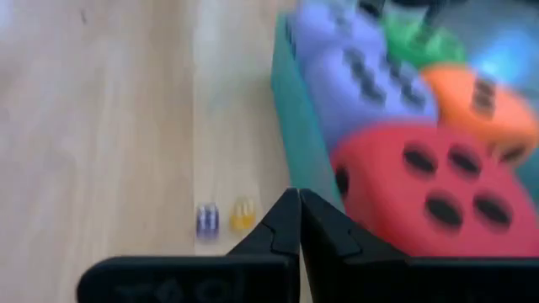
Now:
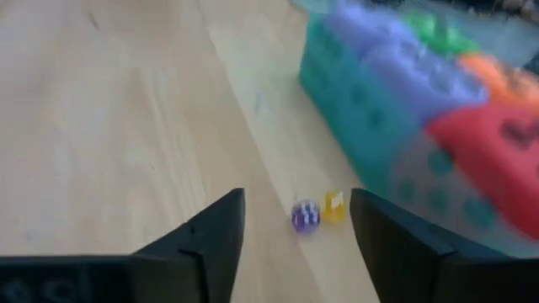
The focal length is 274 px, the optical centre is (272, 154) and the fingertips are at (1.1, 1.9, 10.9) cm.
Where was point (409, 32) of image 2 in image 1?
[380, 38]
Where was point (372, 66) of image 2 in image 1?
[314, 72]
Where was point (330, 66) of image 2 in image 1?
[284, 69]
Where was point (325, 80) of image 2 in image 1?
[280, 83]
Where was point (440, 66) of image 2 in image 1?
[388, 77]
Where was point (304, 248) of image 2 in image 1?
[198, 250]
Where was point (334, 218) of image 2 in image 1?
[240, 224]
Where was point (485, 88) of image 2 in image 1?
[432, 104]
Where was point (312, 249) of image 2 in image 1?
[206, 252]
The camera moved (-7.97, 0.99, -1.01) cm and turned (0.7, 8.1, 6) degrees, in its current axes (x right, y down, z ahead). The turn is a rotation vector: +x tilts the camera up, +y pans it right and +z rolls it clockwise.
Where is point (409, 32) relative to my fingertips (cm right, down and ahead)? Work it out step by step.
Same point in image 1: (380, 38)
Lens distortion: small
With the camera's turn undone = (380, 38) rotated by (-0.7, -8.1, -6) degrees = (325, 38)
Disparity in x = 325 - 409 = -84 px
Pixels from centre = 325 - 272 = 53 px
Depth = (focal length * move right - pixels from centre * move ahead) / disparity = (274 * (-7.97) - 53 * (-1.01)) / (-84) = (-2183.78 - (-53.53)) / (-84) = -2130.25 / (-84) = 25.4 cm
Right of the camera ~ 12.9 cm
Down from the camera ~ -11.4 cm
Offset = (right, down, depth) - fingertips = (12.9, -11.4, 25.4) - (1.1, 1.9, 10.9) = (11.8, -13.3, 14.5) cm
Between the fingers? no
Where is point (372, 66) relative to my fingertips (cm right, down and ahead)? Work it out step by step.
Same point in image 1: (314, 72)
Lens distortion: small
With the camera's turn undone = (314, 72) rotated by (-0.7, -8.1, -6) degrees = (266, 75)
Disparity in x = 266 - 372 = -106 px
Pixels from centre = 266 - 272 = -6 px
Depth = (focal length * move right - pixels from centre * move ahead) / disparity = (274 * (-7.97) - (-6) * (-1.01)) / (-106) = (-2183.78 - 6.06) / (-106) = -2189.84 / (-106) = 20.7 cm
Right of the camera ~ 7.7 cm
Down from the camera ~ -6.7 cm
Offset = (right, down, depth) - fingertips = (7.7, -6.7, 20.7) - (1.1, 1.9, 10.9) = (6.6, -8.6, 9.8) cm
Between the fingers? no
